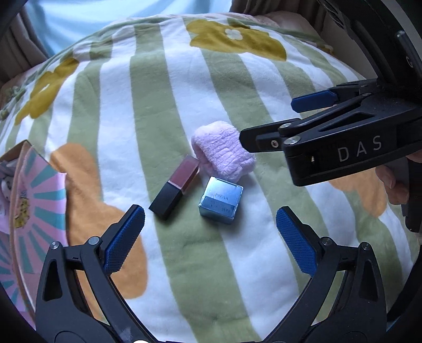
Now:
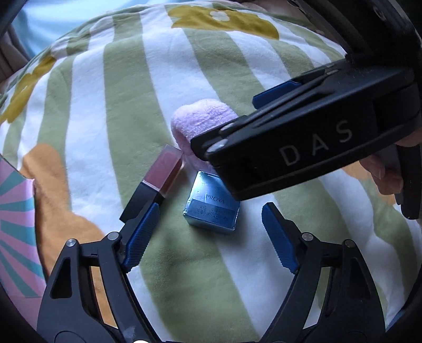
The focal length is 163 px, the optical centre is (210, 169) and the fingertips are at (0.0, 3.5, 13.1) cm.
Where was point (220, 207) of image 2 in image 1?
[224, 202]
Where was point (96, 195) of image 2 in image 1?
[127, 189]
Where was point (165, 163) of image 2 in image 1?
[186, 168]
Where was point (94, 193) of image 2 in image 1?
[124, 187]
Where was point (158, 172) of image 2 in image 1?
[180, 175]
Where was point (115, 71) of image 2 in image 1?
[142, 86]
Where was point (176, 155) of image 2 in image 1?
[194, 163]
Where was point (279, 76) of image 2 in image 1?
[282, 98]
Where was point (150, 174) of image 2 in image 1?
[174, 176]
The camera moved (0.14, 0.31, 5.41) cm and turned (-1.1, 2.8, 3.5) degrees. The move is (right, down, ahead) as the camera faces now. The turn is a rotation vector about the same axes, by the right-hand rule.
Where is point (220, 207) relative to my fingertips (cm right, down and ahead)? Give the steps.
Same point in image 1: (224, 202)
Lens distortion: small
Without the rotation = (224, 202) rotated by (1.1, -2.8, -3.5) degrees = (218, 198)
Shift in y = 198 - 207 = -9 px, too small to triangulate
Depth by eye: about 11.4 cm
Right of the camera = (x - centre x) * depth / focal length = (220 - 210) * 11.4 / 163 = 0.7 cm
Down from the camera = (y - centre y) * depth / focal length = (207 - 169) * 11.4 / 163 = 2.7 cm
From the fingertips = (right, down, depth) - fingertips = (0.7, 2.7, 11.4) - (0.0, 3.5, 13.1) = (0.7, -0.8, -1.7) cm
If I closed now, would that point be between the fingertips? maybe
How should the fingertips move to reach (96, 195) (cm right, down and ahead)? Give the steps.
Same point in image 1: (127, 189)
Lens distortion: too large to triangulate
Depth by eye: about 14.3 cm
Right of the camera: about -12.3 cm
Down from the camera: about 2.8 cm
From the fingertips = (right, down, depth) - fingertips = (-12.3, 2.8, 14.3) - (0.0, 3.5, 13.1) = (-12.3, -0.7, 1.2) cm
If I closed now, would that point be between the fingertips? no
